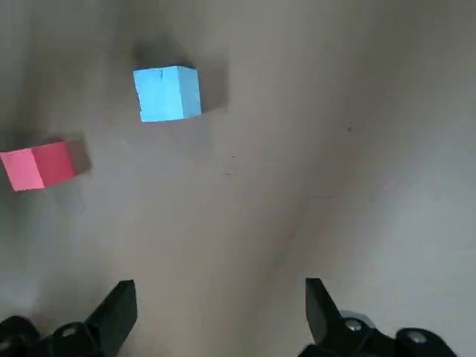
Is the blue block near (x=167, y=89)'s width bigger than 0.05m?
Yep.
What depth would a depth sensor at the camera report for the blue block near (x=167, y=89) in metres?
0.341m.
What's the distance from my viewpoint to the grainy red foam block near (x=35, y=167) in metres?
0.417m.
